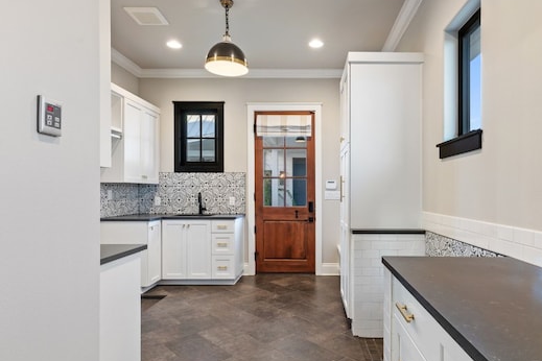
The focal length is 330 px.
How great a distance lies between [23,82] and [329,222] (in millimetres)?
3906

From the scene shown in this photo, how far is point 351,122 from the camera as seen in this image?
2669 mm

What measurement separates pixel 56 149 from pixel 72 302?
1.82 feet

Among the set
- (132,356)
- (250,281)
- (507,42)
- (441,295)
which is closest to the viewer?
(441,295)

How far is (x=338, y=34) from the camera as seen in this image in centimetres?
353

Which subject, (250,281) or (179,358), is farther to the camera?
(250,281)

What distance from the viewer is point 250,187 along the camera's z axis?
15.0 ft

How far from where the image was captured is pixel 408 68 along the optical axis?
2633 millimetres

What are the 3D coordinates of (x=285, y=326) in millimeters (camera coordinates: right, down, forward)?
(130, 1263, 2809)

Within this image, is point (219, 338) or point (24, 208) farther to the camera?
point (219, 338)

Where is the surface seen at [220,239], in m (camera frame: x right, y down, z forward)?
(-0.61, 0.73, 4.05)

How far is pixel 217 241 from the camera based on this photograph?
4056 millimetres

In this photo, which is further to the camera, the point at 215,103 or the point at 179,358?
the point at 215,103

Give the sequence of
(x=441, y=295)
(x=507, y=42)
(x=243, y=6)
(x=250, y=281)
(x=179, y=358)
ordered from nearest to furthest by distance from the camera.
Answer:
(x=441, y=295) < (x=507, y=42) < (x=179, y=358) < (x=243, y=6) < (x=250, y=281)

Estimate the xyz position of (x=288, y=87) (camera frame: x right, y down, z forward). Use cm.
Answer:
(26, -131, 463)

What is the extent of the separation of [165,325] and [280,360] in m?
1.19

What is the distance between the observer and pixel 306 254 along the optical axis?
454 centimetres

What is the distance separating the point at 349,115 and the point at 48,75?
2.09 m

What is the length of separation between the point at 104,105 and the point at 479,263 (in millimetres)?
1782

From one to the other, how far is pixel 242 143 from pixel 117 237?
6.48 feet

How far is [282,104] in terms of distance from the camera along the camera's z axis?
180 inches

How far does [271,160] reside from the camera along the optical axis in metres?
4.62

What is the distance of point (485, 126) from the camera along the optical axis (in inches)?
65.7
